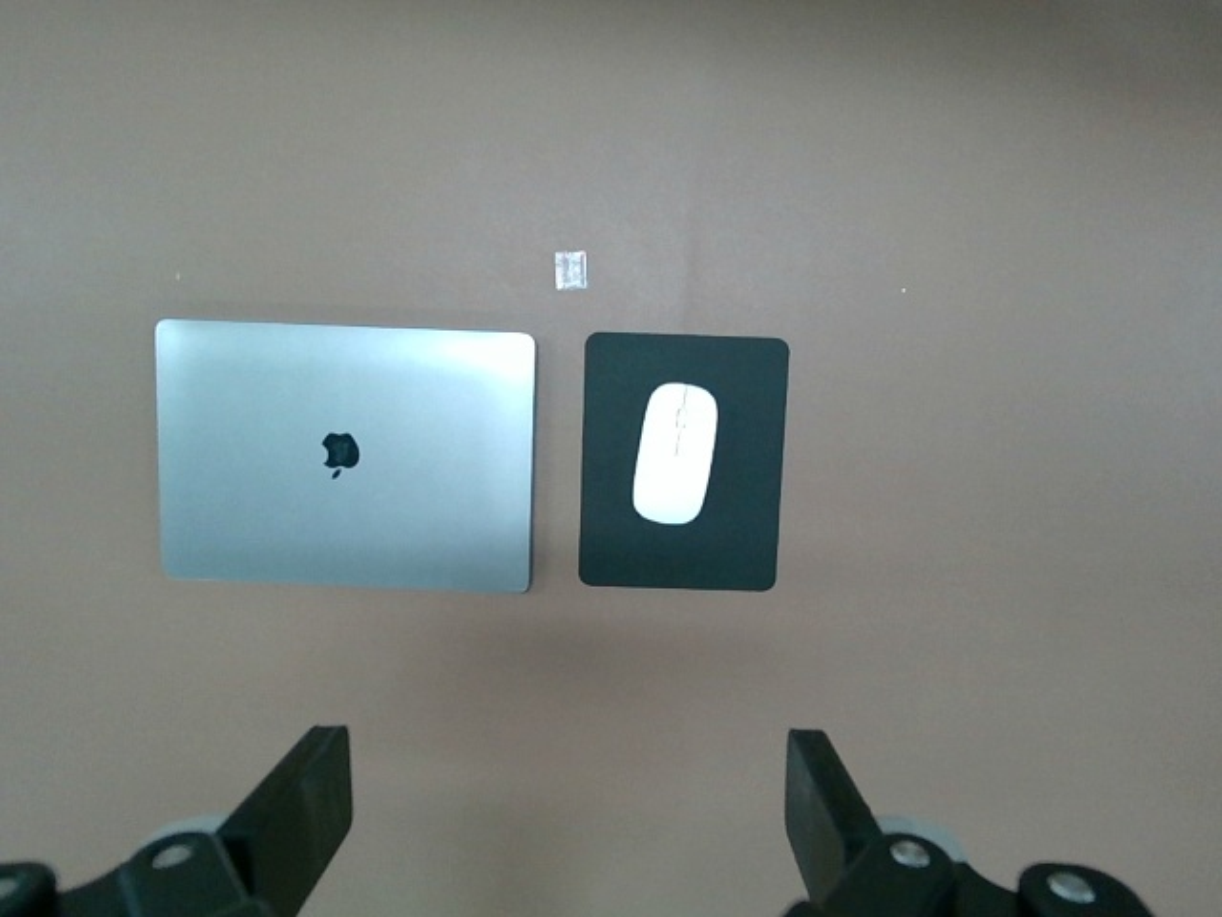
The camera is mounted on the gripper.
The mat measures 162 millimeters across.
A grasp on the white mouse requires a jaw opening of about 62 millimeters.
The distance from the shut silver laptop at (344,451) to the small white tag at (568,272) is 230 millimeters.
